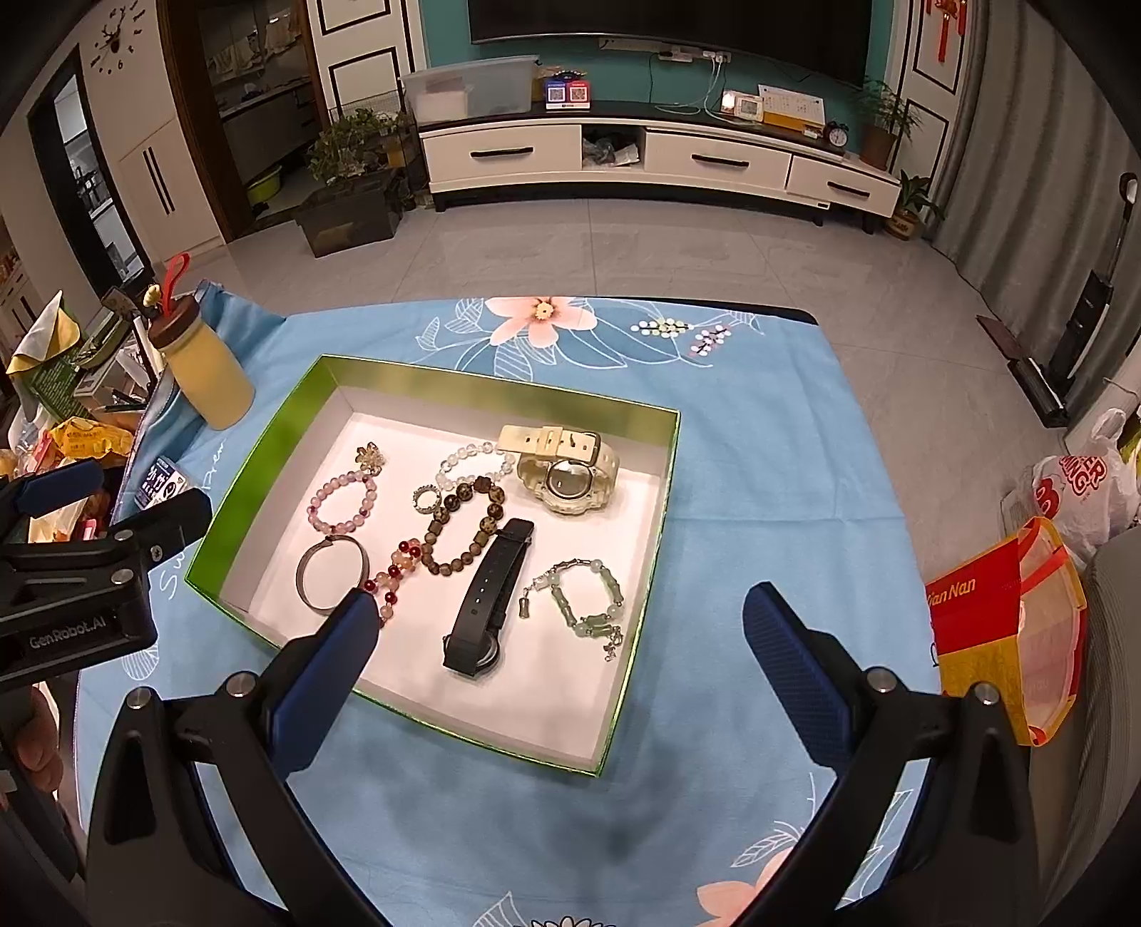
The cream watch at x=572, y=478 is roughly 0.062 metres across.
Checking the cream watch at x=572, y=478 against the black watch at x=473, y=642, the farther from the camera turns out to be the cream watch.
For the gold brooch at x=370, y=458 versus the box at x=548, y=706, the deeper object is the gold brooch.
